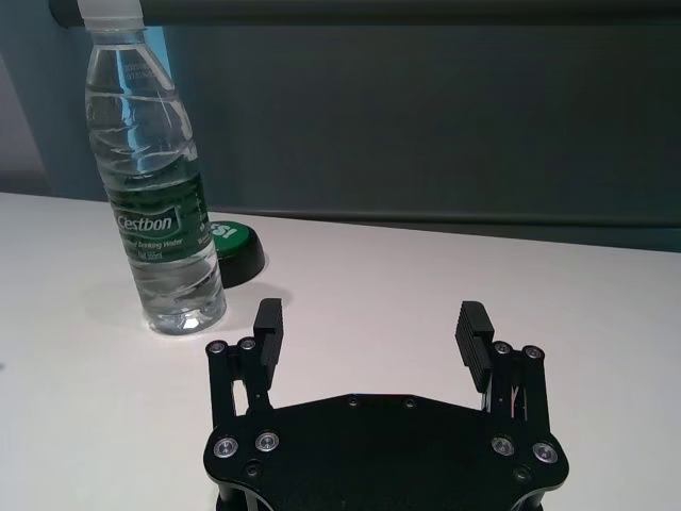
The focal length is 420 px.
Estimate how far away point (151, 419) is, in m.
0.256
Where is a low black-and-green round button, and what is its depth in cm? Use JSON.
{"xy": [239, 252], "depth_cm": 37.5}
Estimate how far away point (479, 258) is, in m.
0.422
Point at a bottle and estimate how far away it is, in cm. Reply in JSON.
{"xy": [138, 121], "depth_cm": 24.5}
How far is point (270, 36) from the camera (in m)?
0.752
